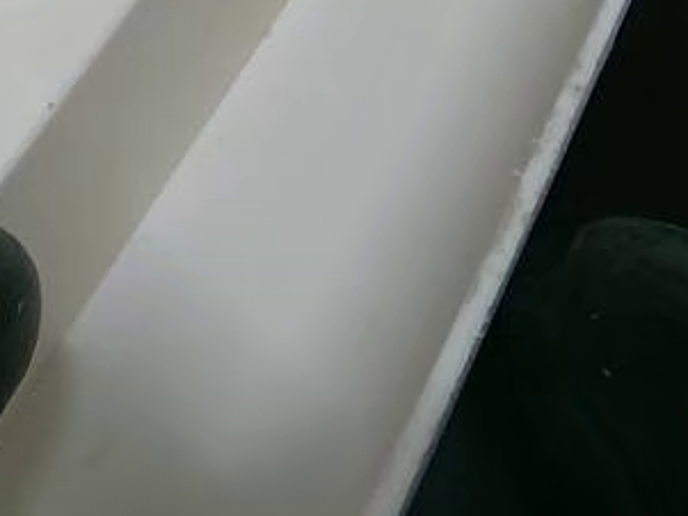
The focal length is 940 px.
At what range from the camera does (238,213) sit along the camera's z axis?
0.16 meters

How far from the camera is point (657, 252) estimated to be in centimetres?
9.2

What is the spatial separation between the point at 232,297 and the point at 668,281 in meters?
0.08

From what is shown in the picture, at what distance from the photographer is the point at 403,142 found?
0.17m

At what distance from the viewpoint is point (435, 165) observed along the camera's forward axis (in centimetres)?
15.5

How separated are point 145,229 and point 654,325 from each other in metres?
0.10

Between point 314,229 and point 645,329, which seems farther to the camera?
point 314,229

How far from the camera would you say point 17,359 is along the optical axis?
9.5cm

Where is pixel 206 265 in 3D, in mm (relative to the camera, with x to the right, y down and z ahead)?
(-23, 1, 156)

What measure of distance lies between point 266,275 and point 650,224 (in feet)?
0.24

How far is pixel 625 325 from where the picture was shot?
92 millimetres

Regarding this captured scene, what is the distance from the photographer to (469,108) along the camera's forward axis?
6.36 inches

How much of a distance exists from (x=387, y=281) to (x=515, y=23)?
0.06 metres

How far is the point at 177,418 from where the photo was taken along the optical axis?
0.14 metres

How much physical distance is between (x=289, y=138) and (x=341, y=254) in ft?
0.10

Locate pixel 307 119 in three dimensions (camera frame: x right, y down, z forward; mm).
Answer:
(-7, -26, 176)

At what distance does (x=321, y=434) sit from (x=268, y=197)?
5.4cm

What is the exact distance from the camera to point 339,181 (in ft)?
0.55

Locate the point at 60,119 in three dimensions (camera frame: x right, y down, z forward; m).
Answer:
(-0.043, -0.021, 0.135)
